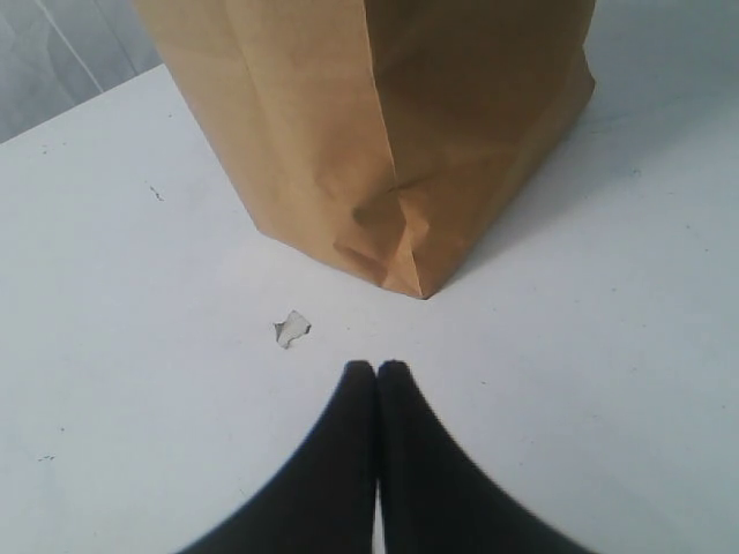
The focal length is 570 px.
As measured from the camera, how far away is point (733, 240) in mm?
290

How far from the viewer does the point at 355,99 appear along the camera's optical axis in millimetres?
222

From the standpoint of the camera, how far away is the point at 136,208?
45.5cm

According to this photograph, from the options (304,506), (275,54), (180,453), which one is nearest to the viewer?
(304,506)

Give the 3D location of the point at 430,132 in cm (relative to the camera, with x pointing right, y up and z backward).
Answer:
(2.8, 5.3, -25.1)

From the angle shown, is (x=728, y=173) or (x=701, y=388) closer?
(x=701, y=388)

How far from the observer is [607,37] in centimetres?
45.2

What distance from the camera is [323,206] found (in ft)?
0.962

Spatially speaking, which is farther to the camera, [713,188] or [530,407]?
[713,188]

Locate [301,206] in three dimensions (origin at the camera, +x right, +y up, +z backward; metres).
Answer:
(-0.036, 0.025, -0.309)

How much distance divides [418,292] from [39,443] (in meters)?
0.220

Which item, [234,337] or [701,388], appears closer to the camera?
[701,388]

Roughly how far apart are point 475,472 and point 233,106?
23.8 centimetres

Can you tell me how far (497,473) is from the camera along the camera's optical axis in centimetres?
23.7

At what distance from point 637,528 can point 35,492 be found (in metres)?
0.278

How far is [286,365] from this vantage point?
304 mm

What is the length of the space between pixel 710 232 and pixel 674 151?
70 mm

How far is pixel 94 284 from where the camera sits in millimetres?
397

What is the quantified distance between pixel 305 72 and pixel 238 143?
0.091 meters

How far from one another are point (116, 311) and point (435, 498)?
1.136ft

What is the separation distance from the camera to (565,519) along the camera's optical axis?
0.717 feet

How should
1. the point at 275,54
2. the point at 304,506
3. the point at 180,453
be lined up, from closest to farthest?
the point at 304,506 → the point at 275,54 → the point at 180,453

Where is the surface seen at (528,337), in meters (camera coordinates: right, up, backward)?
(0.079, -0.042, -0.279)
